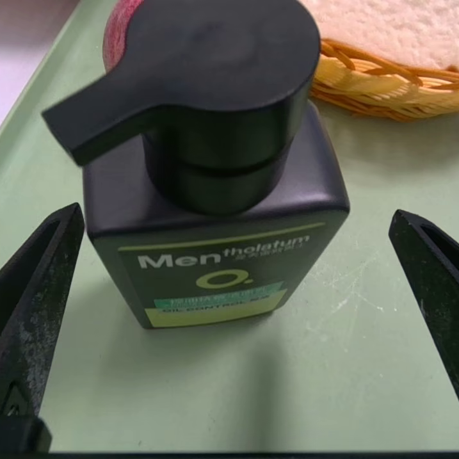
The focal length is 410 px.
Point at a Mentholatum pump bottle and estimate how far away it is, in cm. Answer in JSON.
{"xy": [193, 135], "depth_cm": 6.9}
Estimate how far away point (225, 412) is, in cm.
16.7
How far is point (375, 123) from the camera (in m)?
0.233
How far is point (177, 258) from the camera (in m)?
0.107
